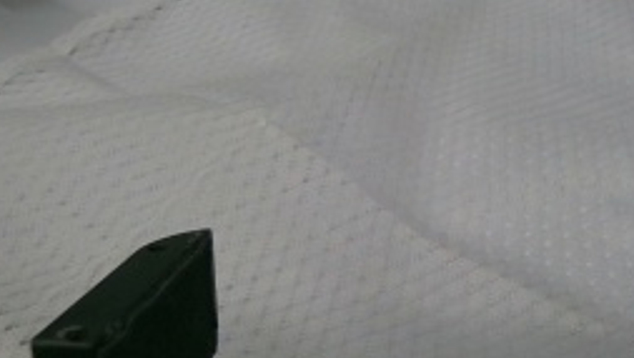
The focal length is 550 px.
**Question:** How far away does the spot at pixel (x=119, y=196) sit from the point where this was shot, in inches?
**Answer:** Depth: 7.4 inches.

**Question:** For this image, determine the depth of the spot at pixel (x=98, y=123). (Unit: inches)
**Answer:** I'd say 8.4 inches.

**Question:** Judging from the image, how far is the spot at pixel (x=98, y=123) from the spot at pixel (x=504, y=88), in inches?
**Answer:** roughly 6.1 inches

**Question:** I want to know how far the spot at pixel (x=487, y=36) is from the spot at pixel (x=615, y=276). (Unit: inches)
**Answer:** roughly 5.1 inches

